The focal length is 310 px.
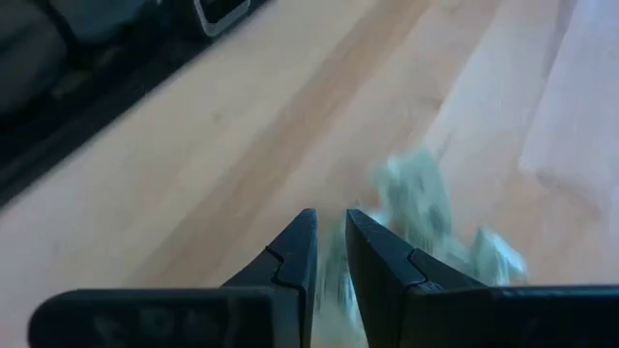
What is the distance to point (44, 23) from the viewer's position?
374 mm

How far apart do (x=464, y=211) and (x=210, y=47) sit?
17.3cm

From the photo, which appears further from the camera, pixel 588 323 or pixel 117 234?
pixel 117 234

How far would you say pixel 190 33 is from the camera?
19.1 cm

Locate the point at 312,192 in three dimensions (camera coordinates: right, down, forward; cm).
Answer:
(0.2, 0.9, 14.6)

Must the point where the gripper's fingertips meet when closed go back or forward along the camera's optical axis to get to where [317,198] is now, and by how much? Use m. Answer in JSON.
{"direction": "forward", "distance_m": 0.036}

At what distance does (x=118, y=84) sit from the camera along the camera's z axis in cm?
17.9

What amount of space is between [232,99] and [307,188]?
0.07 metres

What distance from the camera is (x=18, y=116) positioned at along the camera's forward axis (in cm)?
36.5

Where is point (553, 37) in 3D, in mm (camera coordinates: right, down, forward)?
(165, -91, 211)

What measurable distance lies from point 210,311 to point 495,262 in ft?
0.39

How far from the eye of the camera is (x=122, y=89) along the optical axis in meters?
0.18

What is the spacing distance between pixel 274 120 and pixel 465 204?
0.10 m

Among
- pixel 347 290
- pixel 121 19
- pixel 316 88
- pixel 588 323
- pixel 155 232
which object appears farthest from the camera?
pixel 121 19

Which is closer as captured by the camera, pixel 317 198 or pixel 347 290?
pixel 347 290

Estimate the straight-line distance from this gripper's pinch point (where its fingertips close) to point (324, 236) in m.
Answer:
0.02

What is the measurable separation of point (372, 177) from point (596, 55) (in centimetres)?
18.0

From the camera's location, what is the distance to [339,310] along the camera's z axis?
0.371ft

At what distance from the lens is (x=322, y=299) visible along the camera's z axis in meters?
0.12

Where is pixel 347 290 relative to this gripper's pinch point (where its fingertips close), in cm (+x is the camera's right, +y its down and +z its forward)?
(0.4, 2.5, 0.6)

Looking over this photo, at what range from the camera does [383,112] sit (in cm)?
17.3

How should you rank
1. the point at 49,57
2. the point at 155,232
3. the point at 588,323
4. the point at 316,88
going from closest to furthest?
the point at 588,323 → the point at 155,232 → the point at 316,88 → the point at 49,57

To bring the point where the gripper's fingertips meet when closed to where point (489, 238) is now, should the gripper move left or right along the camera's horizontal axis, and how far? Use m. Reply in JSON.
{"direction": "right", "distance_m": 0.061}

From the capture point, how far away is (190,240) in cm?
13.4

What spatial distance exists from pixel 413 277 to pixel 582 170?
15.0 centimetres

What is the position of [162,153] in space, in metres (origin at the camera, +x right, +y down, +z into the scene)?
(-0.072, -0.009, 0.156)

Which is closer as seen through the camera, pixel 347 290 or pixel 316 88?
pixel 347 290
